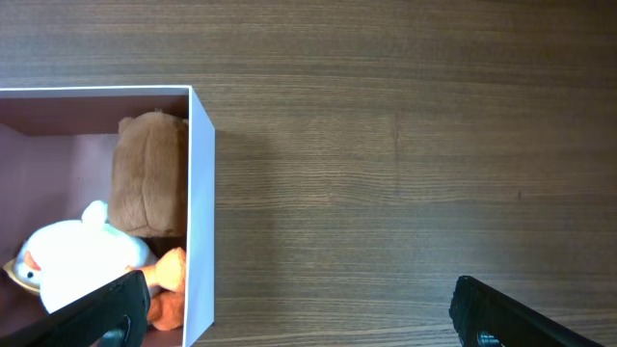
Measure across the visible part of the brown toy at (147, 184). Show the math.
True span ≈ 9.9 cm
Endpoints: (146, 236), (150, 113)
Span in the image = √((150 - 146)² + (236 - 113)²) = 123 px
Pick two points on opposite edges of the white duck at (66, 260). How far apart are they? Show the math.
True span ≈ 9.2 cm
Endpoints: (25, 282), (123, 232)
Span in the image = √((123 - 25)² + (282 - 232)²) = 110 px
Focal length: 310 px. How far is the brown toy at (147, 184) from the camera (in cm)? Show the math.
Depth = focal length · true span / span in the image = 310 · 9.9 / 123 = 25.0 cm
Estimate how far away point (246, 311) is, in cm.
29.0
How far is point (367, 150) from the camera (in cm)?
33.8
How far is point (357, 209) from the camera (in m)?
0.321
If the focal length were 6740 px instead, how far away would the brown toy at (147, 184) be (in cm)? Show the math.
Depth = focal length · true span / span in the image = 6740 · 9.9 / 123 = 542.5 cm
